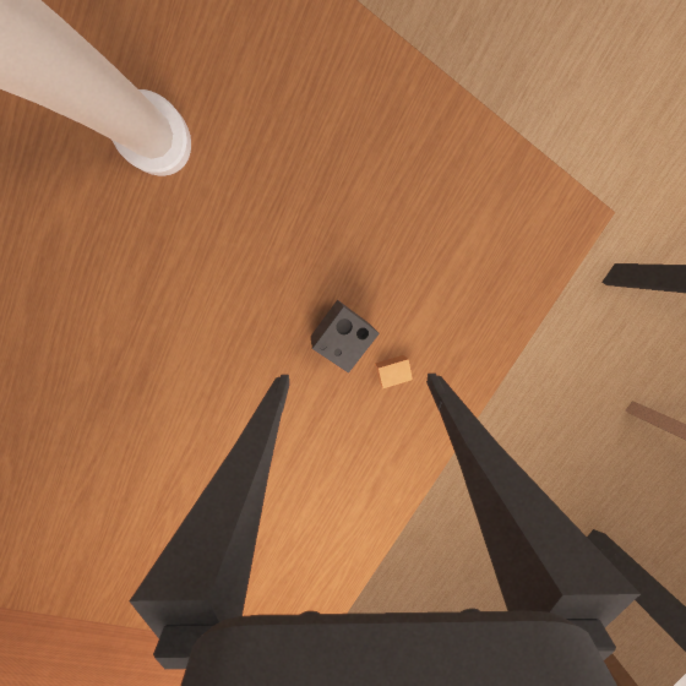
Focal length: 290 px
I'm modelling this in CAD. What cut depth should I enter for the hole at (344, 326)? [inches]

Roughly 0.5 in.

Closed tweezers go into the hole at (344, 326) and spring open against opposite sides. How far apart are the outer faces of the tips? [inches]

Roughly 0.9 in.

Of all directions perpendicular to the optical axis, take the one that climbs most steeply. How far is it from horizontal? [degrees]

Roughly 19 degrees.

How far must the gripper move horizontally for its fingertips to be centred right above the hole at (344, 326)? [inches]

Roughly 1.6 in.

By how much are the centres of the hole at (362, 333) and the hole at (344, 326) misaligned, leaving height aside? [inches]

Roughly 1.2 in.

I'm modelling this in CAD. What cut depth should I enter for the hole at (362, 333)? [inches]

Roughly 0.9 in.

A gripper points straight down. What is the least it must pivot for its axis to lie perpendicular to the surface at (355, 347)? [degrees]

Roughly 0 degrees.

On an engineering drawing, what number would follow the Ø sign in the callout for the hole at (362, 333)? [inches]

Roughly 0.7 in.

